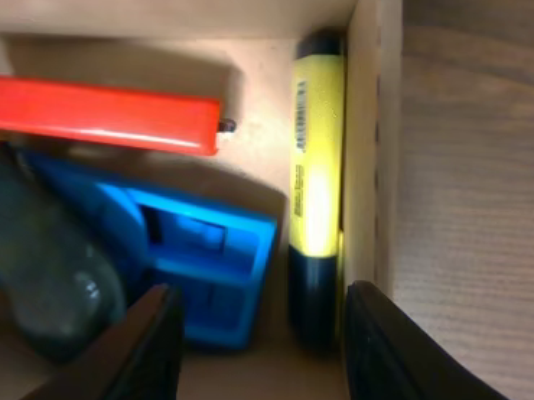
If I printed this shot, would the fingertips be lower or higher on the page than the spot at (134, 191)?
In the shot, the fingertips appear lower than the spot at (134, 191).
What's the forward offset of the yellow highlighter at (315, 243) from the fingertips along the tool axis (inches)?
About 3.0 inches along the axis.
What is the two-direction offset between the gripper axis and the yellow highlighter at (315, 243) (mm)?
You'd move 20 millimeters right and 37 millimeters down.
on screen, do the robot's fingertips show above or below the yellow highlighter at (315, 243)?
In the picture, the robot's fingertips are below the yellow highlighter at (315, 243).
